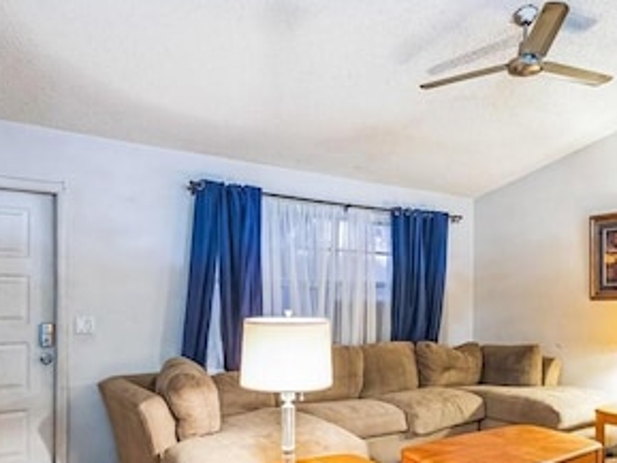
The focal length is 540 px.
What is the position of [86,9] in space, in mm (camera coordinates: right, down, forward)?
(-946, -944, 2641)

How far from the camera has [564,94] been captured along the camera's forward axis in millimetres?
3660

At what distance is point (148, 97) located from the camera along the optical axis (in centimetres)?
335

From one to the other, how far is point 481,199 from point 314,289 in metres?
2.10

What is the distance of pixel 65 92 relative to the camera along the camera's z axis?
330 centimetres

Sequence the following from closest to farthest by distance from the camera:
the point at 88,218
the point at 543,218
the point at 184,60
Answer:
the point at 184,60
the point at 88,218
the point at 543,218

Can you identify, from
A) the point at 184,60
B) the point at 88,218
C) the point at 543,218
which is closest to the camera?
the point at 184,60

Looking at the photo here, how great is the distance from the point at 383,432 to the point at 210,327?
1.43 metres

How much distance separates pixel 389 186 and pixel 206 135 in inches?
71.1

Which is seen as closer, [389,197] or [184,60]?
[184,60]

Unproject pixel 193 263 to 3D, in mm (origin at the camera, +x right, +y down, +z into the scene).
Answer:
(-777, 248, 3885)

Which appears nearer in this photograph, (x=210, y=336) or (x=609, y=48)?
(x=609, y=48)

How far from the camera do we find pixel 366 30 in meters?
2.88

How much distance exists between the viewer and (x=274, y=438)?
271cm

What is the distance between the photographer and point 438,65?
3.20 m

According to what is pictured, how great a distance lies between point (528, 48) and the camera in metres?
2.49

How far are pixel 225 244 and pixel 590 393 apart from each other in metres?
3.07

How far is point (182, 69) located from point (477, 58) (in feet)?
5.36

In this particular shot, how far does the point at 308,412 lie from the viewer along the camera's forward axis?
11.7 ft

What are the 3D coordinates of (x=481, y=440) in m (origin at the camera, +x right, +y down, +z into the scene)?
(1.04, 1.25, 3.01)

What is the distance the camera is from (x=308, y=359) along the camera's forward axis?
6.57ft

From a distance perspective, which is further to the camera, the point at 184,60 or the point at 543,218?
the point at 543,218

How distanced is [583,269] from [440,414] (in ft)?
5.92
